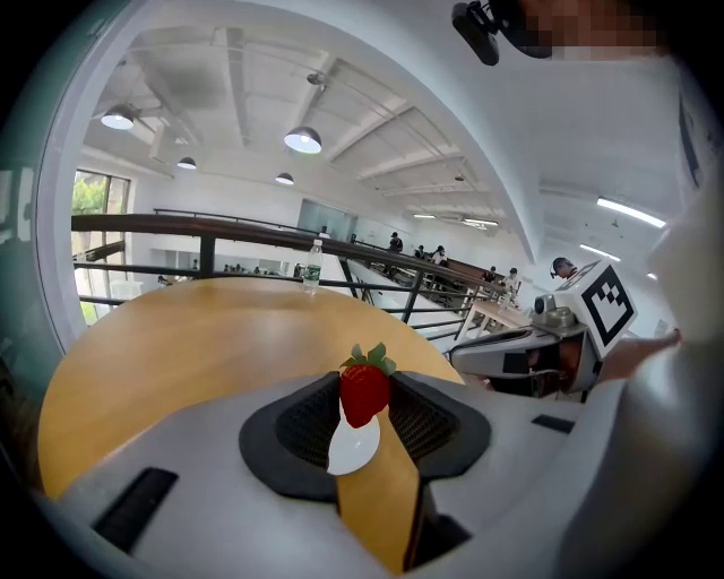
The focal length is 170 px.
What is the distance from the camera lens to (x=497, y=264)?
16.986 feet

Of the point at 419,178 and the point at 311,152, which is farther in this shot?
the point at 419,178

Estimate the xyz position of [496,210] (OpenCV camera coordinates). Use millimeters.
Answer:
(4230, -2405, 4264)

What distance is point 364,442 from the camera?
0.201 metres

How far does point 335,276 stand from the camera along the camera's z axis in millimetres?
4351

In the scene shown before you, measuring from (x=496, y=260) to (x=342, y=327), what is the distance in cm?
689.2

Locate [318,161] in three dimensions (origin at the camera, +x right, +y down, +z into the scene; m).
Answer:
(-1.545, -4.585, 5.258)

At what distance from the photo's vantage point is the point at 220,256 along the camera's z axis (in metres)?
4.490

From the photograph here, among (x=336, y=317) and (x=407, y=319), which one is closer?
(x=336, y=317)

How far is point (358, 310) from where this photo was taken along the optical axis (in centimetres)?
69.0

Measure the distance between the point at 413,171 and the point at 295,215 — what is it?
4.332 m

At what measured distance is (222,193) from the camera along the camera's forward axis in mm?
4252

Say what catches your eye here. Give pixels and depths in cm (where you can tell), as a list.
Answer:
- strawberry [365,389]: 9.2 cm
- plate [353,447]

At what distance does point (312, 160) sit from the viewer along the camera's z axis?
202.78 inches

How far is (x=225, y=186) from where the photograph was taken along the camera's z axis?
13.802 feet

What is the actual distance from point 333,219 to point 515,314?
6.532 m

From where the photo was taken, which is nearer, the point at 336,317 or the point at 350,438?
the point at 350,438

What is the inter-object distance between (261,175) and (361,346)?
6.675 meters
